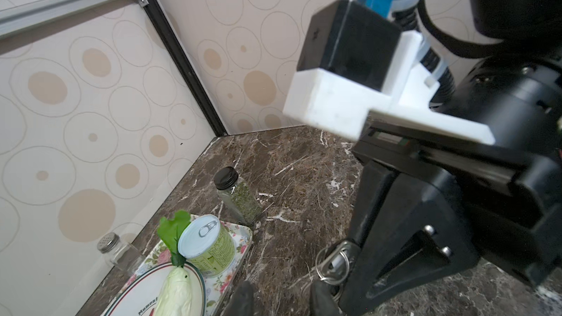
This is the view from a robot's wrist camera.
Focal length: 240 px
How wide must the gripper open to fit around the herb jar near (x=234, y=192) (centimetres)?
I'd put it at 5.1 cm.
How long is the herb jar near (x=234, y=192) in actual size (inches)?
About 4.4 in, I think.
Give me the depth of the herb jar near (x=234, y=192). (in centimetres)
41.1 cm or so.
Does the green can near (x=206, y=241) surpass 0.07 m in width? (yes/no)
Yes
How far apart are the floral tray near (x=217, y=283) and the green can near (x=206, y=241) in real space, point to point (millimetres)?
About 69 mm apart.
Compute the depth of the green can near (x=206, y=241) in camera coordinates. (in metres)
0.374 m or so.
